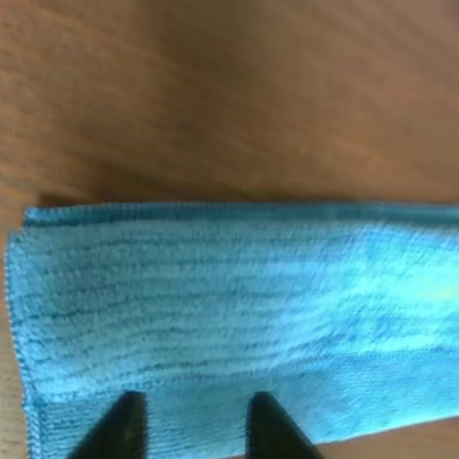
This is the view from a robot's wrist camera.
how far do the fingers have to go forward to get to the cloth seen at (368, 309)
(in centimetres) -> Approximately 13 centimetres.
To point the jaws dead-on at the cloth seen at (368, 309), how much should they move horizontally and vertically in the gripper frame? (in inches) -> Move 4 inches right and 2 inches down.
